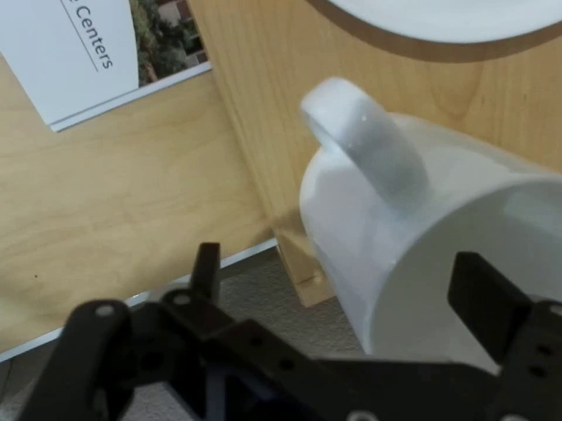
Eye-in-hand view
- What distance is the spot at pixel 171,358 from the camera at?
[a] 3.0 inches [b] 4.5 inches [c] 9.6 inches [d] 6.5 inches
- b
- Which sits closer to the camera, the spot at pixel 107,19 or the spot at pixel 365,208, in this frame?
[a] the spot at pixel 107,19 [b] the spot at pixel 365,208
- b
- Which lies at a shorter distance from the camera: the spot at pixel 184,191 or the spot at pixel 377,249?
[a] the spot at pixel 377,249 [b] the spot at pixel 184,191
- a
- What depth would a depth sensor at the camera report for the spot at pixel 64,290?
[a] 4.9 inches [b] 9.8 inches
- b
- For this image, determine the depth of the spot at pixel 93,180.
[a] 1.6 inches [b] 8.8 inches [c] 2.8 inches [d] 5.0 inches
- b
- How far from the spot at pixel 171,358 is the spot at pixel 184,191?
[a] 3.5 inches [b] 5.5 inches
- b
